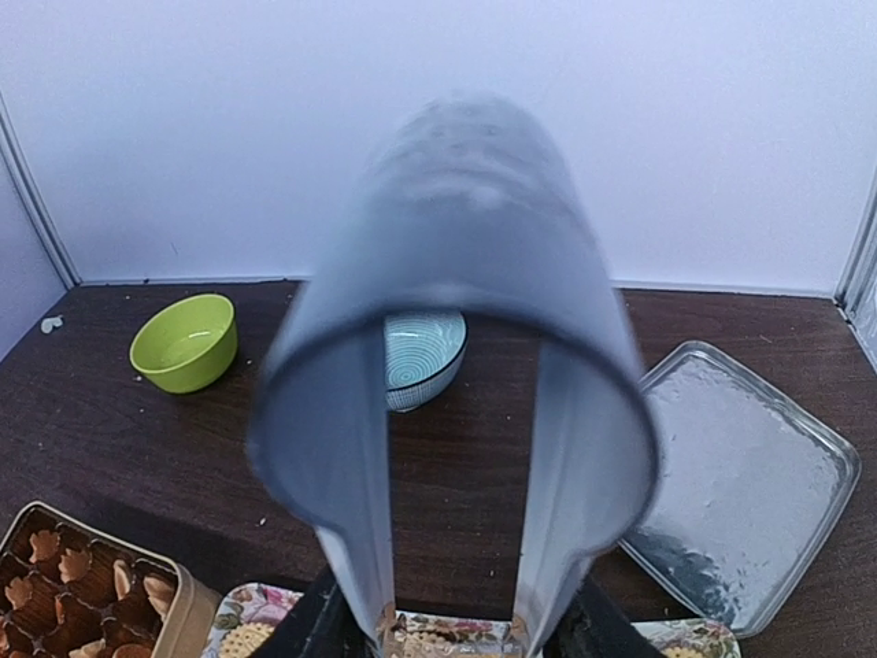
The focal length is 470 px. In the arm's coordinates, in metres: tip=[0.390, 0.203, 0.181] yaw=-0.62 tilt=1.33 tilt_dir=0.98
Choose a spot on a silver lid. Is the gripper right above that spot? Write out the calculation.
Silver lid: at (740, 480)
Where the gripper would land: below the picture
Offset right in the picture ~ 0.180 m
Offset up in the picture ~ 0.104 m
Picture right, in the arm's axes = (cos(yaw), sin(yaw)) = (cos(-0.62), sin(-0.62)) = (0.814, -0.581)
Picture up, in the arm's axes = (-sin(yaw), cos(yaw)) = (0.581, 0.814)
Move = offset right * picture right + offset up * picture up = 0.180 * (0.814, -0.581) + 0.104 * (0.581, 0.814) = (0.207, -0.020) m
New position = tip + move = (0.390, 0.203) + (0.207, -0.020) = (0.597, 0.183) m
Distance to move = sqrt(0.207**2 + (-0.020)**2) = 0.208 m
Lined up (within 0.02 m)? 0.208 >= 0.02, so no
